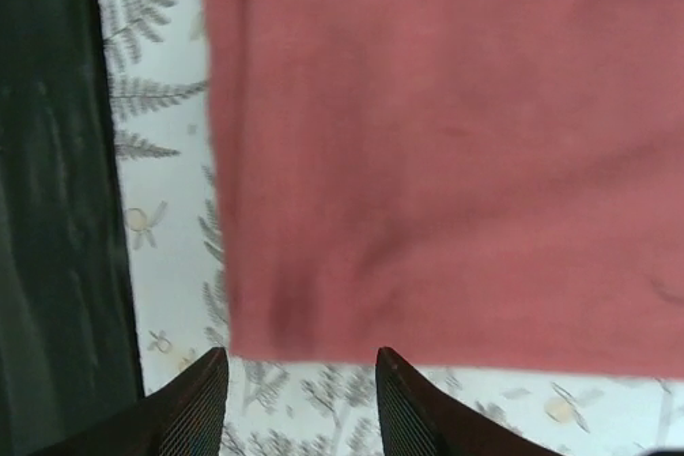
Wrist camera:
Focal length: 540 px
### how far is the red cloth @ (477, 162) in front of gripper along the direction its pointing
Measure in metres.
about 0.067 metres

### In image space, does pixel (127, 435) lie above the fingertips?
no

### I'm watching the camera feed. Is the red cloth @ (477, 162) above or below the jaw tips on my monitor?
above

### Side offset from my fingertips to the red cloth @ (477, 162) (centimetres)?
right by 5.9 centimetres

